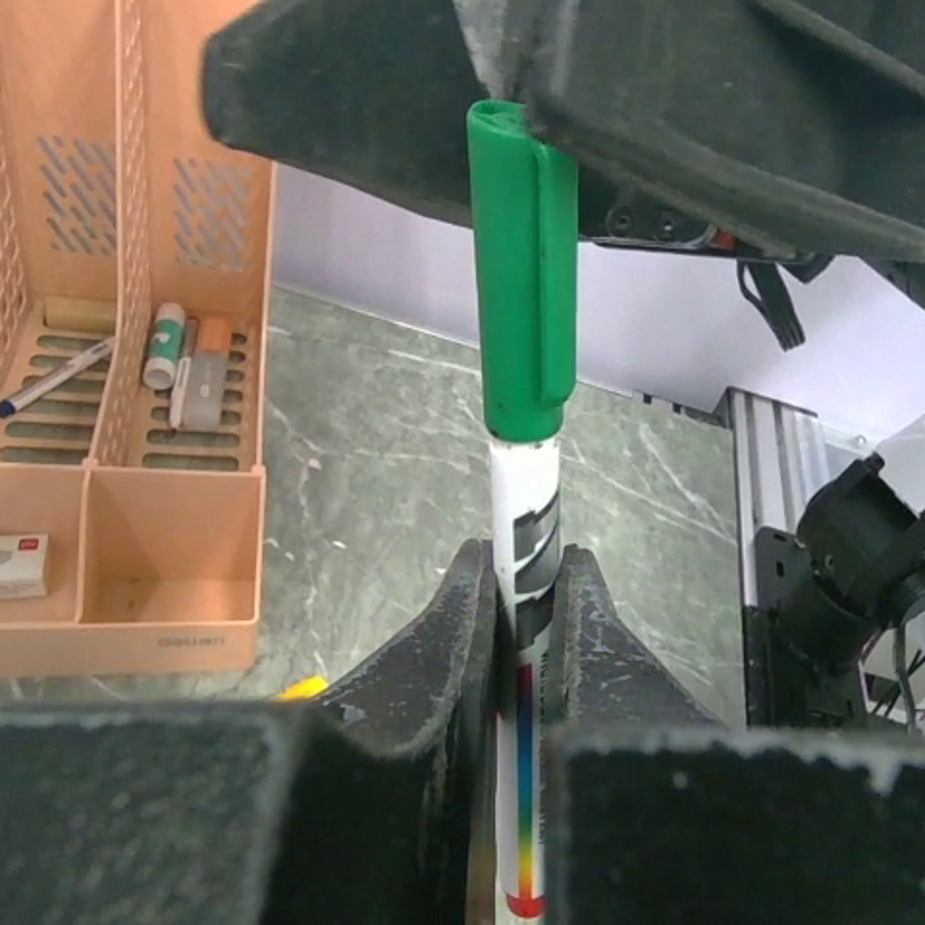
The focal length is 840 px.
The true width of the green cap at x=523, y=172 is 12 mm.
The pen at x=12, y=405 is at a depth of 522 mm.
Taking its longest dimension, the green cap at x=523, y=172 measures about 40 mm.
